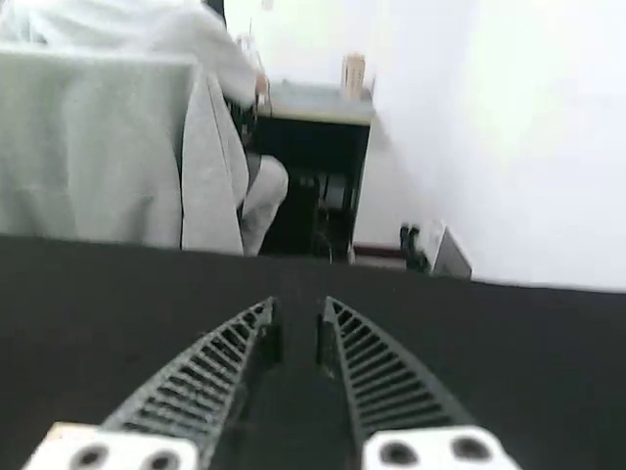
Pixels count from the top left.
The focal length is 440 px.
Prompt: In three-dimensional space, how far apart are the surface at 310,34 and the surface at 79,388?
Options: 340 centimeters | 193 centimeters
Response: 193 centimeters

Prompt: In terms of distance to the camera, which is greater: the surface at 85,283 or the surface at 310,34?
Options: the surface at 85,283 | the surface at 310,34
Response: the surface at 310,34

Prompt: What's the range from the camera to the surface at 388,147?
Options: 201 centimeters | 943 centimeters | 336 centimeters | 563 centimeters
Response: 201 centimeters

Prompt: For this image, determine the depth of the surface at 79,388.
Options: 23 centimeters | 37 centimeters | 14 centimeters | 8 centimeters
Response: 37 centimeters

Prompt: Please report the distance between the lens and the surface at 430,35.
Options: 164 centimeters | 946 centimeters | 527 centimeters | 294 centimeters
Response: 164 centimeters

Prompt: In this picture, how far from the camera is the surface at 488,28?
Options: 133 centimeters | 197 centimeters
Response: 133 centimeters

